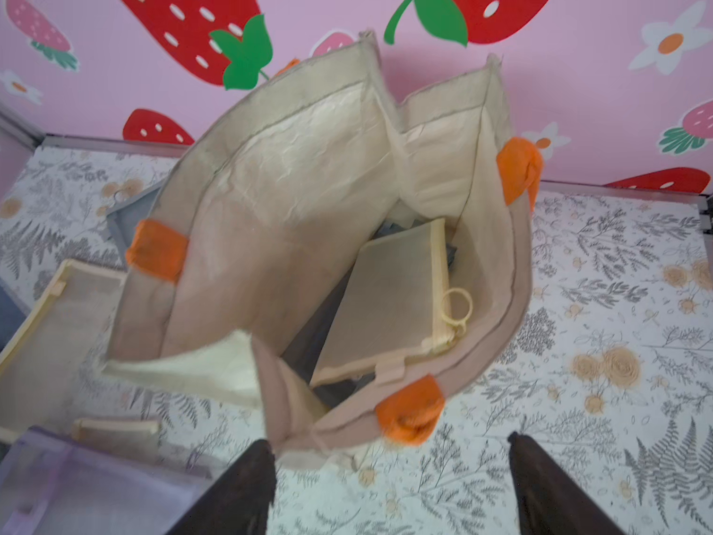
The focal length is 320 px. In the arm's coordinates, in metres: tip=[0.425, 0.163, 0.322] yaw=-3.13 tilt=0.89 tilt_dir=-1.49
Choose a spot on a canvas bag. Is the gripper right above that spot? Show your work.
Canvas bag: at (284, 190)
Where the gripper would land: (403, 448)
Offset right in the picture ≈ -0.131 m
Offset up in the picture ≈ 0.227 m
Picture right, in the arm's axes = (cos(yaw), sin(yaw)) = (cos(-3.13), sin(-3.13)) = (-1.000, -0.012)
Picture up, in the arm's axes = (-sin(yaw), cos(yaw)) = (0.012, -1.000)
Move = offset right × picture right + offset up × picture up = -0.131 × (-1.000, -0.012) + 0.227 × (0.012, -1.000) = (0.134, -0.225) m
Target = tip + move = (0.425, 0.163) + (0.134, -0.225) = (0.559, -0.062) m
Length of the move = √(0.134² + (-0.225)²) = 0.262 m
Lined up (within 0.02 m)? 0.262 ≥ 0.02, so no
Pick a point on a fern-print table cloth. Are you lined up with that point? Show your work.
Fern-print table cloth: at (608, 379)
Where the gripper would land: (403, 448)
Offset right in the picture ≈ 0.237 m
Offset up in the picture ≈ 0.064 m
Picture right, in the arm's axes = (cos(yaw), sin(yaw)) = (cos(-3.13), sin(-3.13)) = (-1.000, -0.012)
Picture up, in the arm's axes = (-sin(yaw), cos(yaw)) = (0.012, -1.000)
Move = offset right × picture right + offset up × picture up = 0.237 × (-1.000, -0.012) + 0.064 × (0.012, -1.000) = (-0.236, -0.067) m
Target = tip + move = (0.425, 0.163) + (-0.236, -0.067) = (0.189, 0.096) m
Length of the move = √((-0.236)² + (-0.067)²) = 0.245 m
Lined up (within 0.02 m)? 0.245 ≥ 0.02, so no
